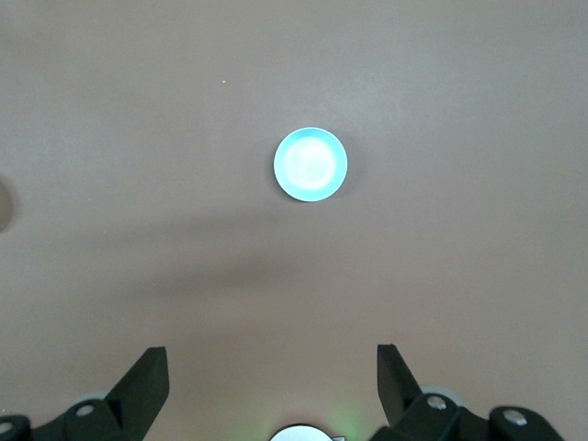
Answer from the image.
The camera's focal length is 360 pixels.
Question: Estimate, in the real 3D scene, the distance from pixel (409, 70) to the blue bowl located at (310, 163).
Answer: Around 22.5cm.

Question: how far away is pixel (391, 214) from pixel (559, 252)
Answer: That's roughly 32.2cm.

Question: distance camera the blue bowl located at (310, 163)
Answer: Estimated at 61.4cm.

Question: depth from camera for pixel (391, 214)
Answer: 63.9cm.

Question: What's the distance to pixel (201, 386) from the camera position?
Answer: 70.7cm, roughly.

Question: Estimate the distance from the camera to pixel (163, 129).
Answer: It's roughly 61.0cm from the lens.

Question: Estimate depth: pixel (559, 252).
Answer: It's roughly 65.1cm from the lens.

